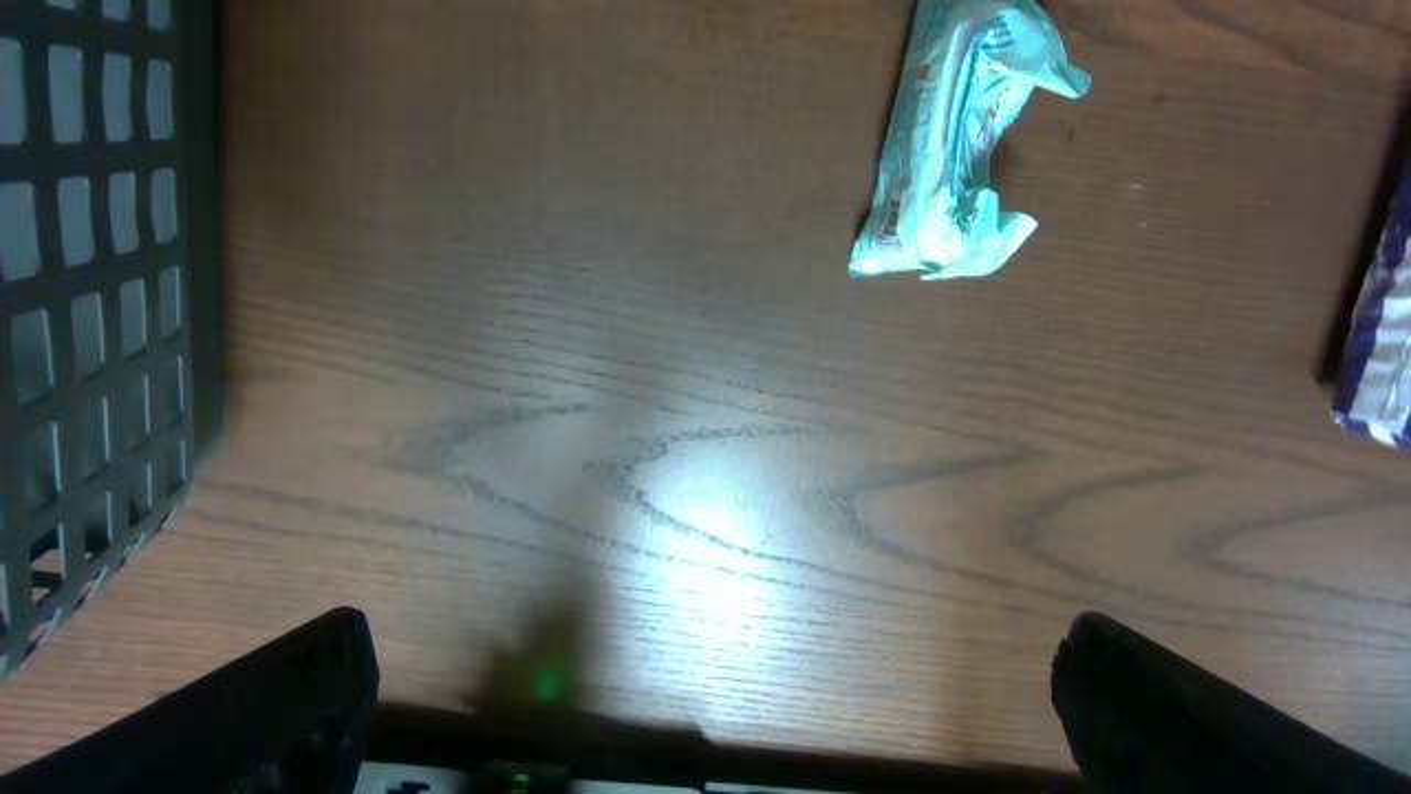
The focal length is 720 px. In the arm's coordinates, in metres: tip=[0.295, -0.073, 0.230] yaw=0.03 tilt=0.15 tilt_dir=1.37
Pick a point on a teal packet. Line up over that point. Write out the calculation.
Teal packet: at (986, 54)
Spot straight below the gripper: (692, 310)
Gap right in the image ≈ 0.102 m
Gap up in the image ≈ 0.101 m
Image right, in the arm's axes = (cos(yaw), sin(yaw)) = (cos(0.03), sin(0.03)) = (1.000, 0.030)
Image up, in the arm's axes = (-sin(yaw), cos(yaw)) = (-0.030, 1.000)
Move = gap right × image right + gap up × image up = 0.102 × (1.000, 0.030) + 0.101 × (-0.030, 1.000) = (0.099, 0.104) m
Target = tip + move = (0.295, -0.073) + (0.099, 0.104) = (0.394, 0.031) m
Distance to move = √(0.099² + 0.104²) = 0.144 m
Lined up already (within 0.02 m)? 0.144 ≥ 0.02, so no
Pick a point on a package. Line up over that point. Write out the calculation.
Package: at (1374, 378)
Spot straight below the gripper: (692, 310)
Gap right in the image ≈ 0.295 m
Gap up in the image ≈ -0.022 m
Image right, in the arm's axes = (cos(yaw), sin(yaw)) = (cos(0.03), sin(0.03)) = (1.000, 0.030)
Image up, in the arm's axes = (-sin(yaw), cos(yaw)) = (-0.030, 1.000)
Move = gap right × image right + gap up × image up = 0.295 × (1.000, 0.030) + (-0.022) × (-0.030, 1.000) = (0.296, -0.013) m
Target = tip + move = (0.295, -0.073) + (0.296, -0.013) = (0.591, -0.086) m
Distance to move = √(0.296² + (-0.013)²) = 0.296 m
Lined up already (within 0.02 m)? 0.296 ≥ 0.02, so no
